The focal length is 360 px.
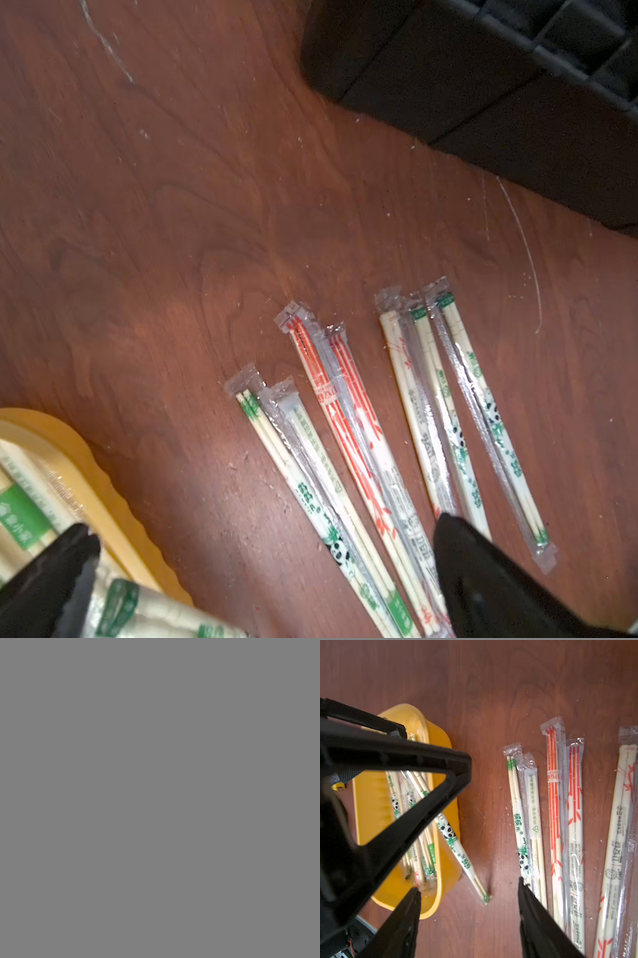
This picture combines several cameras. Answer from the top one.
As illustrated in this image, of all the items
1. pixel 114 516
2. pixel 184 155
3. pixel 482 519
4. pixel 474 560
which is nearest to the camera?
pixel 474 560

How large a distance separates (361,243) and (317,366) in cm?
7.9

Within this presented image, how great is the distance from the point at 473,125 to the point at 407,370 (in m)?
0.139

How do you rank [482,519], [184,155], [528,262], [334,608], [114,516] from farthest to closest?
[528,262]
[482,519]
[334,608]
[184,155]
[114,516]

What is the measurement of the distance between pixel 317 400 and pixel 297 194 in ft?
0.392

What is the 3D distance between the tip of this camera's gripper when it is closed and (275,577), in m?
0.153

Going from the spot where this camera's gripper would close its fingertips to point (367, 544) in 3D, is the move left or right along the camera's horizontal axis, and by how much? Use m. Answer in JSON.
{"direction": "right", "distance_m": 0.043}

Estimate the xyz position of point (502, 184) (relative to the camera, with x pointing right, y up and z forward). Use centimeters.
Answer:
(13.1, 9.2, 28.1)

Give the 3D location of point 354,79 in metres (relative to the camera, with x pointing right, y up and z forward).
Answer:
(0.017, 0.117, 0.192)

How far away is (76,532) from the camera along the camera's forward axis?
7.7cm

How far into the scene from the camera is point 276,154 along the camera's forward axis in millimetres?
213

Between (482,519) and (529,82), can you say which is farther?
(482,519)

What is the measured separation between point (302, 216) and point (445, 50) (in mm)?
100

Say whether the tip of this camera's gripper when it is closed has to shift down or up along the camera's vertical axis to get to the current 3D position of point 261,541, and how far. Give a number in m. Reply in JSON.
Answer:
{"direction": "down", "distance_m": 0.073}

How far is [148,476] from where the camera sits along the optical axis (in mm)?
181

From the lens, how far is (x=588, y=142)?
20.6 cm

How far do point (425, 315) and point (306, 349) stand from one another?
8.8 centimetres

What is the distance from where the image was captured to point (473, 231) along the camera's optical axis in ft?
0.892

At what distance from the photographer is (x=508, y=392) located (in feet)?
0.941

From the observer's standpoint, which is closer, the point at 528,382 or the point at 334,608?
the point at 334,608

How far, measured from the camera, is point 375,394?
0.786 ft

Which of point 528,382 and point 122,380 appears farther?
point 528,382

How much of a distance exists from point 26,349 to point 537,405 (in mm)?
345

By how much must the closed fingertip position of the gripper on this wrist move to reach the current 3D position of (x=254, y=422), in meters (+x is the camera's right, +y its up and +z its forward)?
(-0.026, -0.005, 0.111)

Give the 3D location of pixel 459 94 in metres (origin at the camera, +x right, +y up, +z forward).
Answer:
(0.066, 0.102, 0.184)

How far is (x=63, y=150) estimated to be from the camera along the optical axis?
0.552ft

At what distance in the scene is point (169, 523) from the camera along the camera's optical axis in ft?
0.610
